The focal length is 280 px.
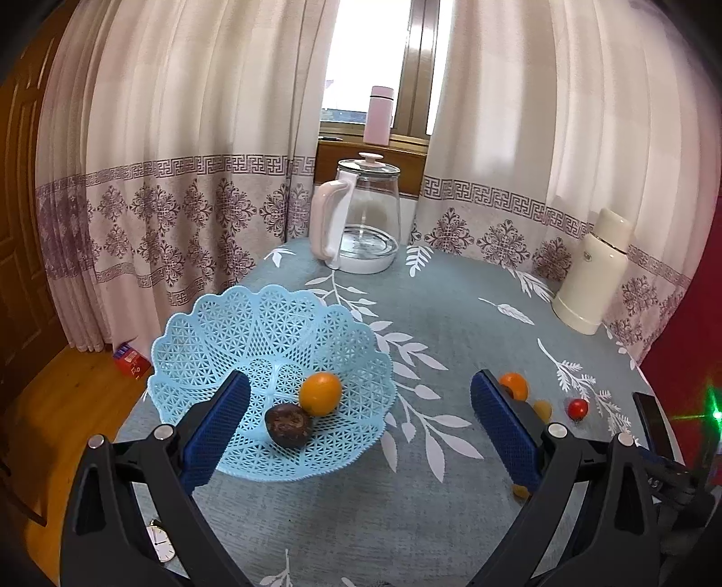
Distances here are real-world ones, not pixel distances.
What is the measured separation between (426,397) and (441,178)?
18.64 inches

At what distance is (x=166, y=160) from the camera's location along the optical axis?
0.547 meters

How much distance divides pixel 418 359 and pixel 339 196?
273 millimetres

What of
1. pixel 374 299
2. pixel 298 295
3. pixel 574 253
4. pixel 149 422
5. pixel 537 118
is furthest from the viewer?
pixel 574 253

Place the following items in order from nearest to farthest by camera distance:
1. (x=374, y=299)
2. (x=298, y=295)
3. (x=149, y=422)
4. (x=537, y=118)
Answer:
(x=149, y=422) → (x=298, y=295) → (x=374, y=299) → (x=537, y=118)

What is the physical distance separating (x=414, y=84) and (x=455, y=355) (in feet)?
2.440

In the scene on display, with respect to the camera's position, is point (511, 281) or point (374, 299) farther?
point (511, 281)

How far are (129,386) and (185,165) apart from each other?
1006 millimetres

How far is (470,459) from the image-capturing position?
0.706 feet

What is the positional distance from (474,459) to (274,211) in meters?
0.648

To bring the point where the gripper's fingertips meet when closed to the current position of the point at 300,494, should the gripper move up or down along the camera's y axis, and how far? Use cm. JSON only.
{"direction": "down", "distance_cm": 11.9}

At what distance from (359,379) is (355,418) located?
0.147ft

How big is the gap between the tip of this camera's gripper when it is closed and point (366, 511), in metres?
0.137

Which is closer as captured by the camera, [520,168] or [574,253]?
[520,168]

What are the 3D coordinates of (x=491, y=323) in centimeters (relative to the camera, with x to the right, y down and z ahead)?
(21.5, 4.3, 40.9)

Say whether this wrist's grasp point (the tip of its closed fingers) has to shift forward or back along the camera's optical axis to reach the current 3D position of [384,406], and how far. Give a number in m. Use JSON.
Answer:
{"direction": "forward", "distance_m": 0.090}

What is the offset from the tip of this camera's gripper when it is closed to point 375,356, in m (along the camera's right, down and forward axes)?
(0.017, 0.025, 0.140)

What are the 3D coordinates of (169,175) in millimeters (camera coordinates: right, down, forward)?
(-509, -325, 575)

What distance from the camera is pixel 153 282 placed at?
821 mm

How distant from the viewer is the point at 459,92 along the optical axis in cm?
45.7

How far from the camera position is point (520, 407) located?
0.078 metres

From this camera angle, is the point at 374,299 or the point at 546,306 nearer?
the point at 374,299

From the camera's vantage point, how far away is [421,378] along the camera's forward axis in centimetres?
30.4

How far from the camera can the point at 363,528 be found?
0.154 m

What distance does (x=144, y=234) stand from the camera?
0.732 metres

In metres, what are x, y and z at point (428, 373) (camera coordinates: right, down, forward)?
(0.083, 0.091, 0.311)

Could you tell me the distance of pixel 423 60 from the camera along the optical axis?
0.579 meters
